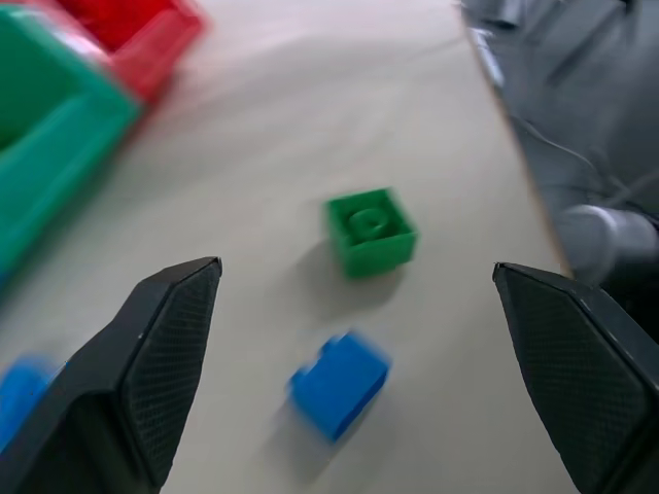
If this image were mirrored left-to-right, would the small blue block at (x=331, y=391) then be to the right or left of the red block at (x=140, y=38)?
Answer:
Left.
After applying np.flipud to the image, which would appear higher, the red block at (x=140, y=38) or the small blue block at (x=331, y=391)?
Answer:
The small blue block.
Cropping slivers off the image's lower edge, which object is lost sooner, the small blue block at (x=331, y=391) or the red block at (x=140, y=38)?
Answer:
The small blue block.
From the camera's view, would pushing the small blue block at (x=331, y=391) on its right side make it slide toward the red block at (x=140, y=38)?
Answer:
Yes.
